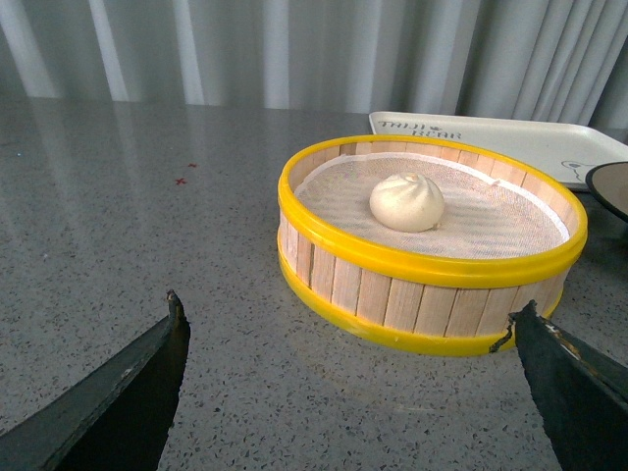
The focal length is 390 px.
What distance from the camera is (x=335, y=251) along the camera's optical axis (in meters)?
0.224

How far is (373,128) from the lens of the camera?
61.3cm

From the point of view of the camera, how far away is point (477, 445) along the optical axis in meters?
0.186

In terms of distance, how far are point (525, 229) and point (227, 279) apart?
9.20 inches

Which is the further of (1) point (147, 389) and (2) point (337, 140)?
(2) point (337, 140)

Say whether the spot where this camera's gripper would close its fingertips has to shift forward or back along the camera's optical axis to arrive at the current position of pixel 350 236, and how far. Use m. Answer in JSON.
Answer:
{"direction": "forward", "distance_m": 0.117}

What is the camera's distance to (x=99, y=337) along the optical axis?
233mm

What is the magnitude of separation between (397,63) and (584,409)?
70.2cm

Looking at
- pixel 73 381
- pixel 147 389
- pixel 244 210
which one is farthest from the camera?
pixel 244 210

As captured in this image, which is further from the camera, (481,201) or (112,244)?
(481,201)

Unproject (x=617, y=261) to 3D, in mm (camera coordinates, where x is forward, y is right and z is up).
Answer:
(333, 260, -17)

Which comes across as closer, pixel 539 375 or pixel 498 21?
pixel 539 375

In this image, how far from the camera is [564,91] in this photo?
0.690m

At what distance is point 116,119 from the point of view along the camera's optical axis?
0.632 meters

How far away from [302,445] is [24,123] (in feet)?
2.164

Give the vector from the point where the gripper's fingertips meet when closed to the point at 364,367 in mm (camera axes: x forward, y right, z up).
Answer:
(121, 20, -50)

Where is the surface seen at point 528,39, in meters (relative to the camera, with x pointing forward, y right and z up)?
(0.633, 0.350, 0.329)

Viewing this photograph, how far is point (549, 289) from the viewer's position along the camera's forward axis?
0.231 meters

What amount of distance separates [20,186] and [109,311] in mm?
251

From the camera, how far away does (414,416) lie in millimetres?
198

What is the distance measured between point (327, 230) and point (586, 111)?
733 millimetres

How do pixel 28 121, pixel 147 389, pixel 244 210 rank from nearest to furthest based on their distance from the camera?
pixel 147 389 → pixel 244 210 → pixel 28 121

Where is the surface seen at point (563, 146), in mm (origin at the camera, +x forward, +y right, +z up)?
(615, 396, 150)

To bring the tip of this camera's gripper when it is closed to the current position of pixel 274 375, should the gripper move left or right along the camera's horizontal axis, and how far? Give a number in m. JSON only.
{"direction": "left", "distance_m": 0.031}

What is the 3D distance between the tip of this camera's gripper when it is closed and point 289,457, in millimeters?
109

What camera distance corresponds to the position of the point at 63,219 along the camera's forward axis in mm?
350

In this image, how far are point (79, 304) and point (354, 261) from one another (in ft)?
0.601
